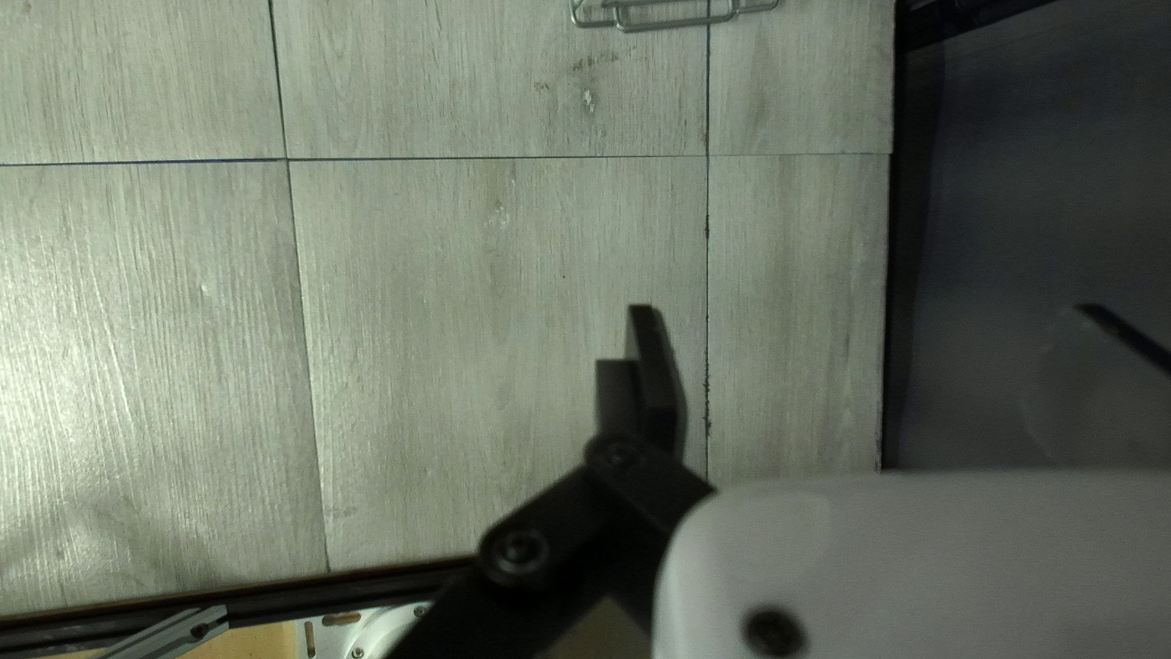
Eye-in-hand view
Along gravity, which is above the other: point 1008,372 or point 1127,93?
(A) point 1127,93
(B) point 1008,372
A
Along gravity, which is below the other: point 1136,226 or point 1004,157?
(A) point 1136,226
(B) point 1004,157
B
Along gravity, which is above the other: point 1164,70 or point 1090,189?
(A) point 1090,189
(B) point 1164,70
B
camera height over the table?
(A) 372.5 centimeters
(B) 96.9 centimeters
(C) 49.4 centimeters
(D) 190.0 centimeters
C
